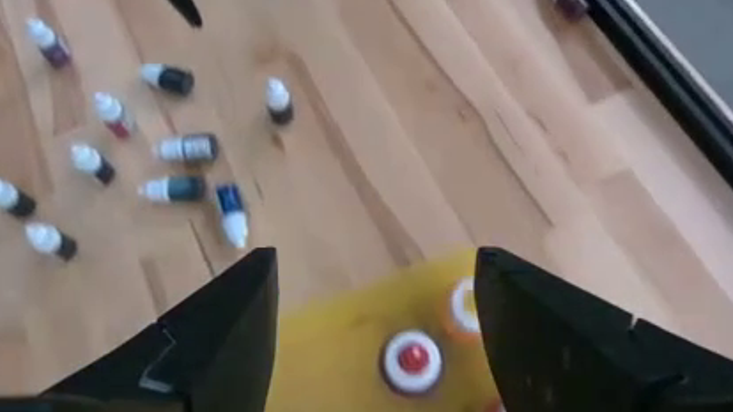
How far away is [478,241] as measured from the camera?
411 millimetres

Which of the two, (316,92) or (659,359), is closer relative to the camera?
(659,359)

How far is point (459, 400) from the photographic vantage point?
0.37m

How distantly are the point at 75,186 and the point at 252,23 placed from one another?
196 mm

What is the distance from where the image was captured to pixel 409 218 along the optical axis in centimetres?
41.8

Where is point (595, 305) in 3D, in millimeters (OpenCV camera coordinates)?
(33, 14, 85)

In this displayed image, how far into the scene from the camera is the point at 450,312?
303mm

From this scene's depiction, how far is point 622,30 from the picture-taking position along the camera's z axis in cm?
45.3

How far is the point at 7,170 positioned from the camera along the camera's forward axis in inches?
17.16

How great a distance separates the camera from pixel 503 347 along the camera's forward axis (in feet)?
0.33

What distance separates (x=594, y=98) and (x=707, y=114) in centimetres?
7.8

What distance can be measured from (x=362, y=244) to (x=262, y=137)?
0.381 feet

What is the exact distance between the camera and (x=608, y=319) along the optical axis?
8.0cm

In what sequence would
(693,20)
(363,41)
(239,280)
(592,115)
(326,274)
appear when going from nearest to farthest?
(239,280) → (326,274) → (592,115) → (363,41) → (693,20)

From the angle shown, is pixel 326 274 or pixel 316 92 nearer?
pixel 326 274

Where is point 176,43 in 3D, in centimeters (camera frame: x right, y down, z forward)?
(-16.3, -13.9, 47.6)

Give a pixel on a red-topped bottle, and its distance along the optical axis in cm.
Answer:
(409, 358), 28.6 cm
